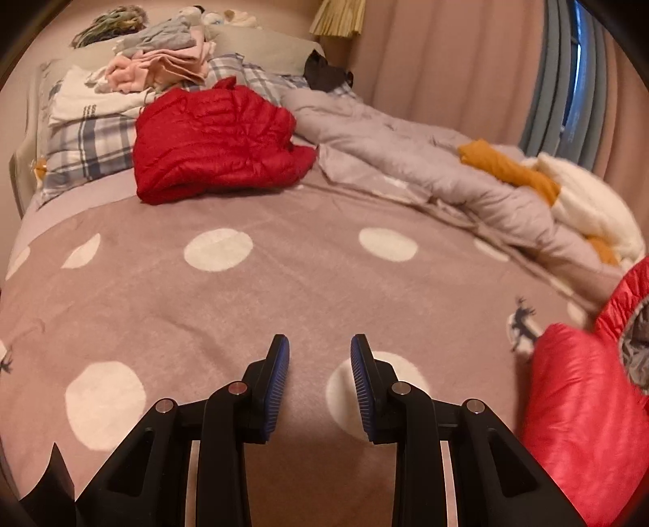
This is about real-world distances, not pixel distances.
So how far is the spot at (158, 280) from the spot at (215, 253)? 2.4 inches
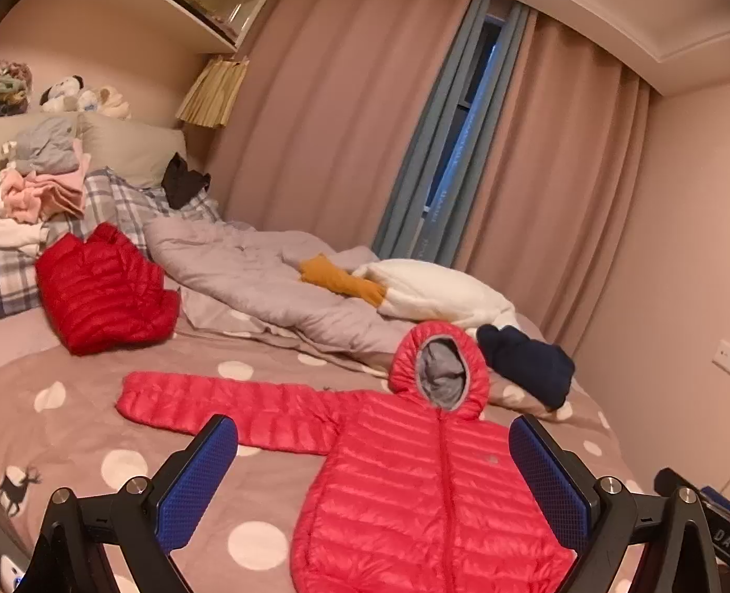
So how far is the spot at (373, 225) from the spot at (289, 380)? 41.2 inches
